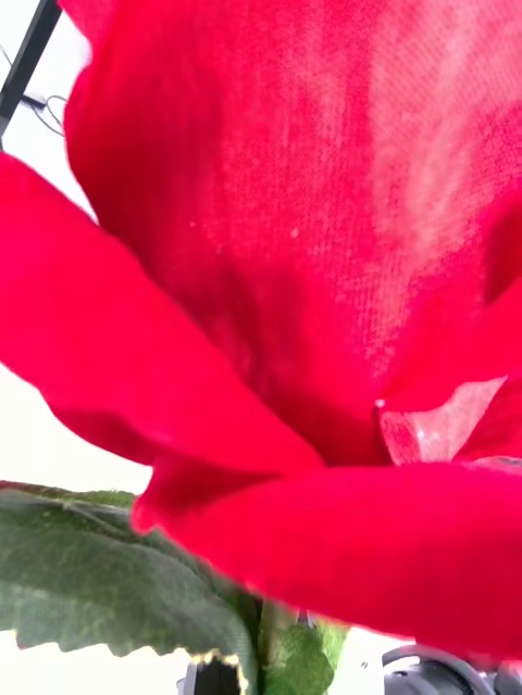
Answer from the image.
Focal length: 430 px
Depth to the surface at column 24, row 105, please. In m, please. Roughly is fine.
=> 1.7
